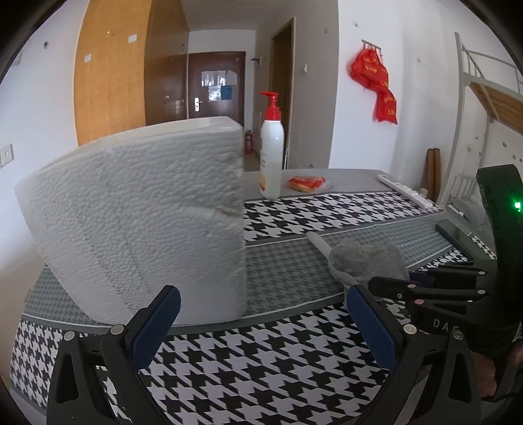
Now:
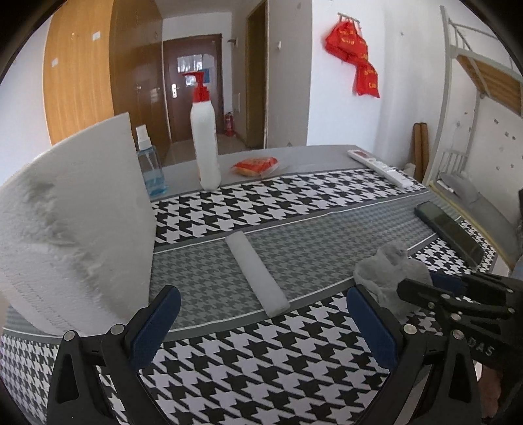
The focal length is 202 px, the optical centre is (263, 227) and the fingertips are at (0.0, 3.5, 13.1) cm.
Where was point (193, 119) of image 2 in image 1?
[268, 135]
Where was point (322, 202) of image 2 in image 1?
[352, 219]
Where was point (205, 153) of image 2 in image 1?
[274, 166]
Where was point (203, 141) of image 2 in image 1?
[274, 154]
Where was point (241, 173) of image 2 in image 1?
[295, 188]
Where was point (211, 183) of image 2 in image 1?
[274, 193]
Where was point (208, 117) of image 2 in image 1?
[280, 137]
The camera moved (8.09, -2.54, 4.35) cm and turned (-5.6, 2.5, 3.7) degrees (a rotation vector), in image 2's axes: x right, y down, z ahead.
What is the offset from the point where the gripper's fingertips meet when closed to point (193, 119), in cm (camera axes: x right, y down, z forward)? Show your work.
In image 1: (268, 135)
Lens distortion: too large to triangulate
Depth ~ 24.0 cm
Right of the camera ~ -9.8 cm
Down from the camera ~ -15.1 cm
From the fingertips = (right, down, depth) - fingertips = (-9.8, -15.1, 24.0) - (0.0, 3.5, 13.1) = (-9.8, -18.6, 10.9) cm
Is that point where the fingertips would close? no
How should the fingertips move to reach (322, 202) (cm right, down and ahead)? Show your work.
In image 1: (352, 219)
Lens distortion: too large to triangulate
Depth ~ 28.3 cm
Right of the camera ~ 8.6 cm
Down from the camera ~ -3.6 cm
From the fingertips = (right, down, depth) - fingertips = (8.6, -3.6, 28.3) - (0.0, 3.5, 13.1) = (8.6, -7.1, 15.2) cm
Is that point where the fingertips would close? no
